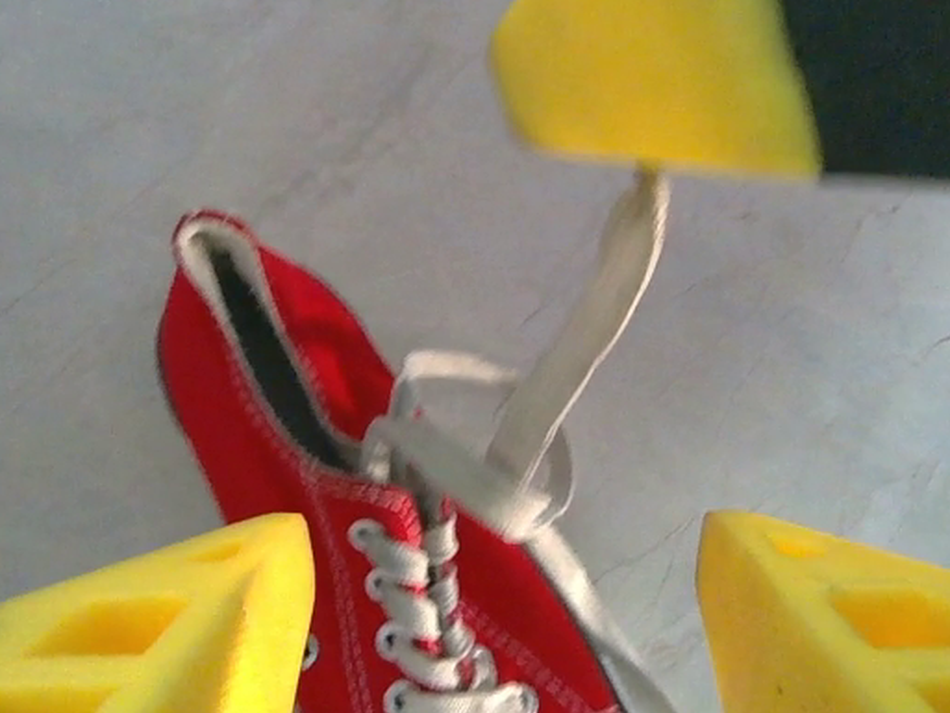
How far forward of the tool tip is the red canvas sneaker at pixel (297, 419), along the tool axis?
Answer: 3.8 in
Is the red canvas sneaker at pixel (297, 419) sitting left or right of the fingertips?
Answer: left
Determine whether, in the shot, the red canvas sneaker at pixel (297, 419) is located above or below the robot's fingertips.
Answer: above
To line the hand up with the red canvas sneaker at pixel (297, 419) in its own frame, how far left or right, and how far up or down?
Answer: left by 2.2 in and down by 2.0 in
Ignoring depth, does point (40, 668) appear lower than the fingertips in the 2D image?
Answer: yes
